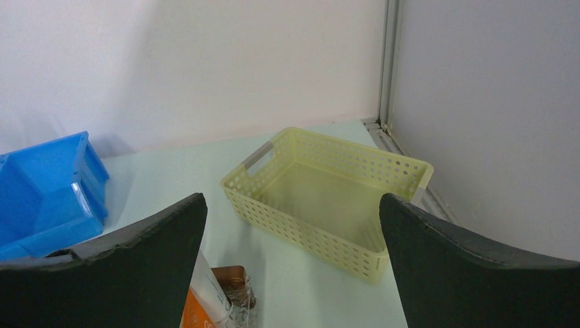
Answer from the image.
Estimate the distance between the camera and pixel <526, 199>. (in centimetres)
Answer:
around 38.0cm
Estimate the distance between the camera and pixel <277, 202>. (in centimetres)
Answer:
around 55.2cm
Estimate the distance between the camera and pixel <59, 116>. (in centimetres)
Answer:
around 70.2cm
Estimate the distance between the camera and pixel <130, 141>. (in centimetres)
Answer:
around 76.6cm
Estimate the distance between the camera and pixel <526, 86>. (in centimetres)
Answer:
around 35.4cm
Estimate the distance between the camera and pixel <429, 67>. (in centimetres)
Answer:
around 55.4cm
Could you estimate how far pixel <564, 143> is from the camera in centimetres?
Answer:
around 31.9cm
distance pixel <130, 141> and pixel <564, 143>
(in centimetres)
Answer:
around 85.0cm
